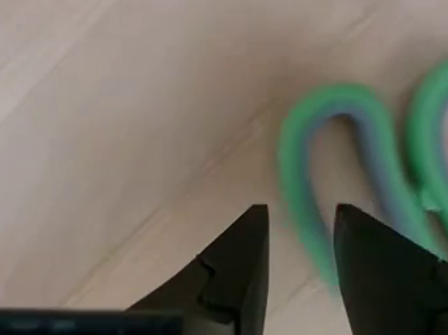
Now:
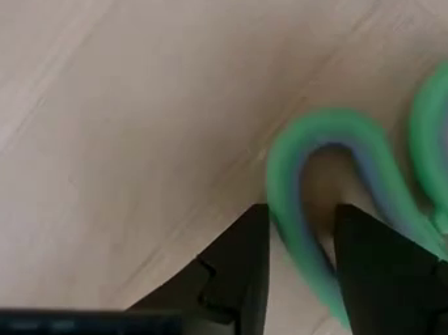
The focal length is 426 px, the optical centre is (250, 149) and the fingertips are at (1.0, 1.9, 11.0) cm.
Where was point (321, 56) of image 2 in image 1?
[323, 47]
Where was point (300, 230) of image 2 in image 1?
[301, 196]
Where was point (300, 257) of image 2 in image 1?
[294, 219]
